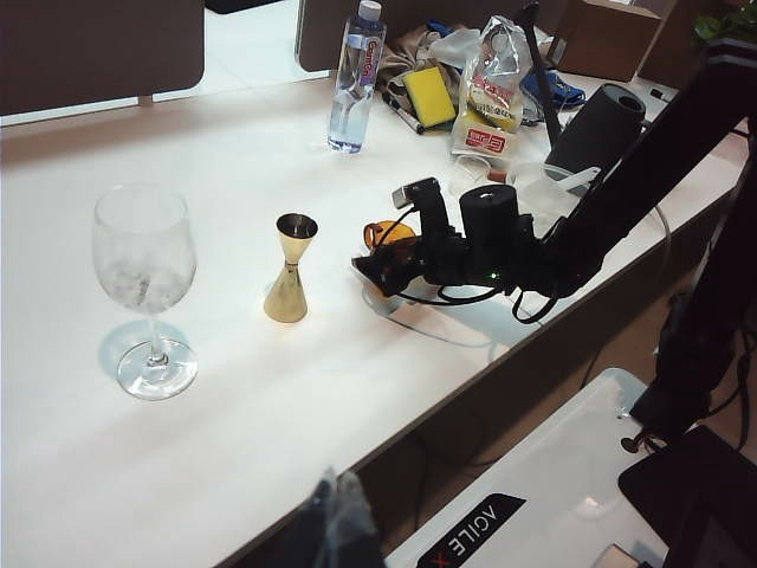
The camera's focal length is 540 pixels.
**In a camera coordinate system whose z axis points into the scene, would the jigger sit at a higher z than the yellow sponge?**
no

**Moving leftward in the image from the yellow sponge, is the gripper heading toward or away from the jigger?**
toward

**To bring the yellow sponge horizontally closer to the jigger, is moving it leftward in the image the wrong way?**
no

